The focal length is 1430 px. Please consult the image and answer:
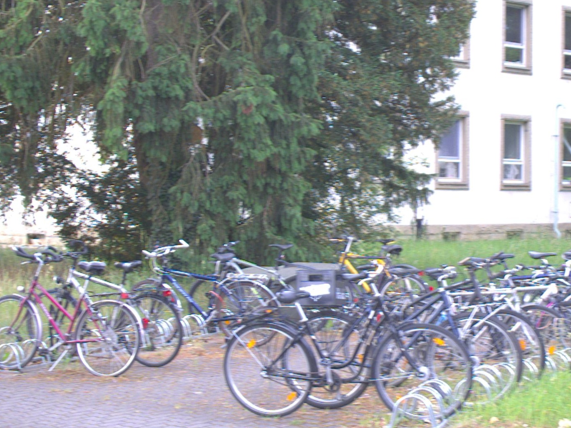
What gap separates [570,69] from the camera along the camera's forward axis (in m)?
44.0

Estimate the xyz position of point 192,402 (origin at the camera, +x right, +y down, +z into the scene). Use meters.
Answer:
(-0.74, 1.50, 11.42)

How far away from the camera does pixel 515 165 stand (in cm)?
4211

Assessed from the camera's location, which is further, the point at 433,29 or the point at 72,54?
the point at 433,29

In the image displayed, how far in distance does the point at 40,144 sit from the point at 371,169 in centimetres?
519

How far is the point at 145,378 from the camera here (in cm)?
1294

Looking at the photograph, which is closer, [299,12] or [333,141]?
[299,12]

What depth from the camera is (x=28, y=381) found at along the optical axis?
1292cm

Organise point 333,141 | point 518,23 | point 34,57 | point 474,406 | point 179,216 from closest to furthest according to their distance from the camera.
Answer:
point 474,406
point 34,57
point 179,216
point 333,141
point 518,23

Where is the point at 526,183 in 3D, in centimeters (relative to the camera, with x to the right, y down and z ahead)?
(726, -92, 4279)

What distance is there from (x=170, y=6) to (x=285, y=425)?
10662 mm

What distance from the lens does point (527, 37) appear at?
143ft

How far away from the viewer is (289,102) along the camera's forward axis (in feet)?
63.9

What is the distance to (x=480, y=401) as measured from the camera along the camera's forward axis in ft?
33.3

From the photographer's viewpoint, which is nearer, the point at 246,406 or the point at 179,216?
the point at 246,406

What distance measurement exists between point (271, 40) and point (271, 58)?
22.1 inches

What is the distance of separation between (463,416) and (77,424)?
2.92 m

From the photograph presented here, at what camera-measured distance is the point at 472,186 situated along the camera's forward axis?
40.8 meters

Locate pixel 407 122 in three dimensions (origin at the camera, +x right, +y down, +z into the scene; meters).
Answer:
(2.08, -1.55, 24.38)

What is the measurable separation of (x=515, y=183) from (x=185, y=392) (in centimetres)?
3109

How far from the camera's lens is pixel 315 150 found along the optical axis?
22.6 metres

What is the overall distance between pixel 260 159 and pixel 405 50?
590 cm

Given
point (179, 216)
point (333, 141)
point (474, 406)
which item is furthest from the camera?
point (333, 141)
